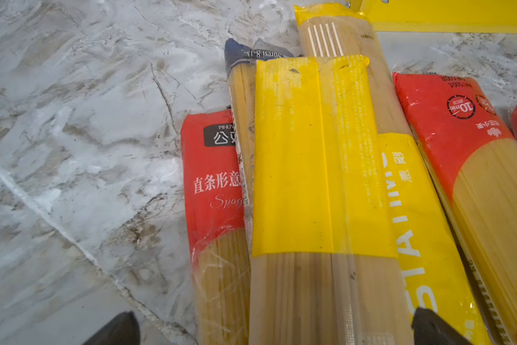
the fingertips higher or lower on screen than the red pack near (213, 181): lower
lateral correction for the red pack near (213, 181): left 5 centimetres
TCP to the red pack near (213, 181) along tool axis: 12 centimetres
